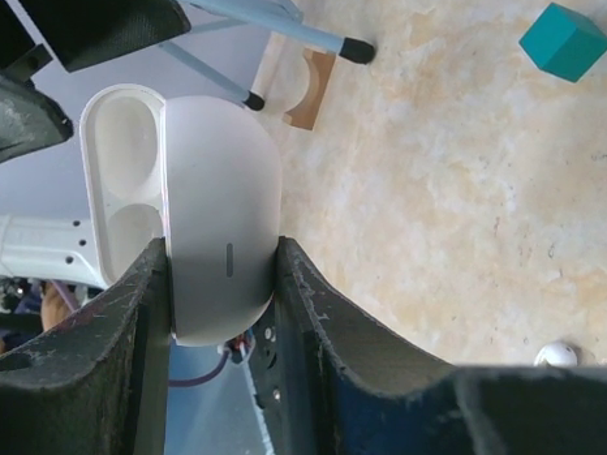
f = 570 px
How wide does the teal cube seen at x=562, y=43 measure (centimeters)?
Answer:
3.5
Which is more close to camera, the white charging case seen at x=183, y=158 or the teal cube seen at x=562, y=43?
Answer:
white charging case
